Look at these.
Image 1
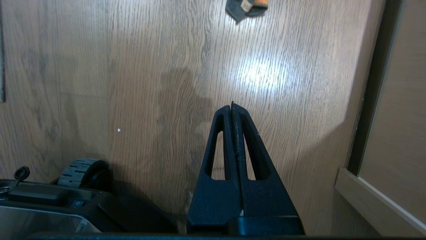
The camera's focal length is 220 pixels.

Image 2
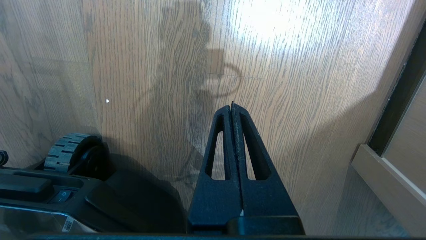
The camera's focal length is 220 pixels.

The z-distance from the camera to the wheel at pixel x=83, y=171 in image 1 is 47.7 cm.
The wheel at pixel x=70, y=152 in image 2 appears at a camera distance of 42.7 cm.
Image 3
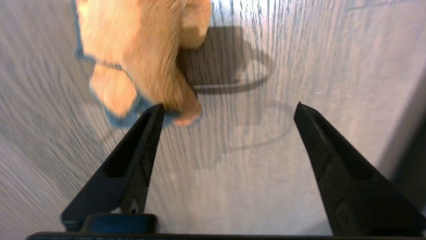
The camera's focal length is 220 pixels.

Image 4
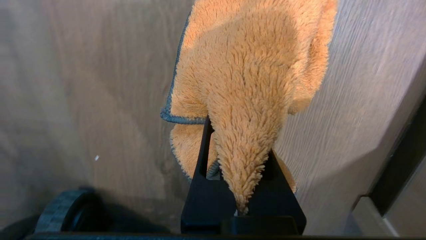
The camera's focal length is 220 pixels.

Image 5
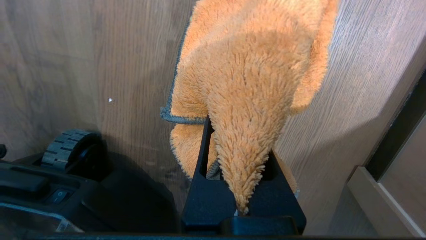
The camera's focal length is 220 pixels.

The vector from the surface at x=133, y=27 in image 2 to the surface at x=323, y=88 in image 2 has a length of 41.1 cm.
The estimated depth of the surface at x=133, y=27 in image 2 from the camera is 42.7 cm.
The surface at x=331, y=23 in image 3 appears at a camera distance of 20.4 cm.
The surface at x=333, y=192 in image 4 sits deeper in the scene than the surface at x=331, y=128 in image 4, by 7.7 cm.
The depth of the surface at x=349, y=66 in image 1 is 52.0 cm.
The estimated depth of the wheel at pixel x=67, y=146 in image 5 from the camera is 42.9 cm.
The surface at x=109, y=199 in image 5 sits 36.8 cm from the camera.
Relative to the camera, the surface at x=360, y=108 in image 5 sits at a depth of 44.5 cm.
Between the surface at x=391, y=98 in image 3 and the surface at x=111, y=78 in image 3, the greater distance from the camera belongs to the surface at x=391, y=98 in image 3.
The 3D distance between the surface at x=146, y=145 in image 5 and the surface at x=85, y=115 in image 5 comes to 16.2 cm.
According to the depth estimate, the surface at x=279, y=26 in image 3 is 19.8 cm from the camera.
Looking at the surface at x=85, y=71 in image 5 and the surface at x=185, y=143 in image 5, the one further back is the surface at x=85, y=71 in image 5.
